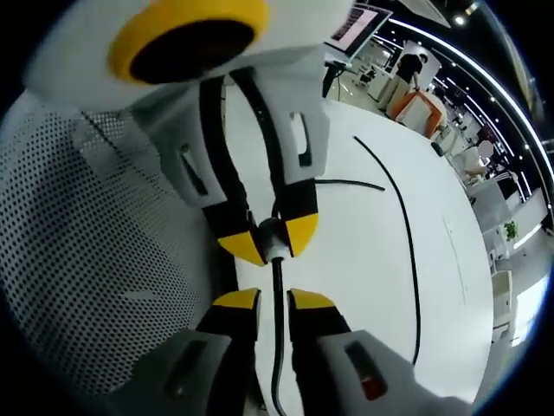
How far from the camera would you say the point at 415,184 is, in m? Approximately 0.396 m.
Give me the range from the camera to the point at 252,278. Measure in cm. I'd say 19.6 cm.
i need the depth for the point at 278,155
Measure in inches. The point at 278,155 sits about 3.1 in away.
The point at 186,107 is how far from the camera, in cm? Roughly 5.4 cm.
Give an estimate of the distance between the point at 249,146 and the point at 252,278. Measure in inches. I get 8.3 in.
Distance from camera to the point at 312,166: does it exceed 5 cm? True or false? True
